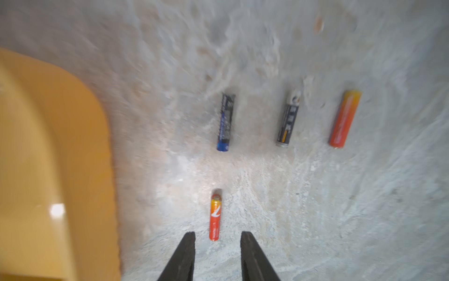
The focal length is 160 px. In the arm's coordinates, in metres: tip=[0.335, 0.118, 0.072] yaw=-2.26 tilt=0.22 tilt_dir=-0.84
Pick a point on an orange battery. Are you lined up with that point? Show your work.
Orange battery: at (215, 216)
Spot straight below the gripper: (216, 188)
Offset right in the image: about -0.002 m
Offset up in the image: about -0.024 m
Image right, in the arm's axes = (cos(yaw), sin(yaw)) = (cos(-2.26), sin(-2.26)) = (-0.636, -0.772)
Image up, in the arm's axes = (-sin(yaw), cos(yaw)) = (0.772, -0.636)
Move = offset right * image right + offset up * image up = -0.002 * (-0.636, -0.772) + (-0.024) * (0.772, -0.636) = (-0.017, 0.017) m
New position = tip + move = (0.335, 0.118) + (-0.017, 0.017) = (0.318, 0.135) m
Distance to move = sqrt((-0.017)^2 + 0.017^2) = 0.024 m
Lined up (within 0.02 m)? 0.024 >= 0.02, so no
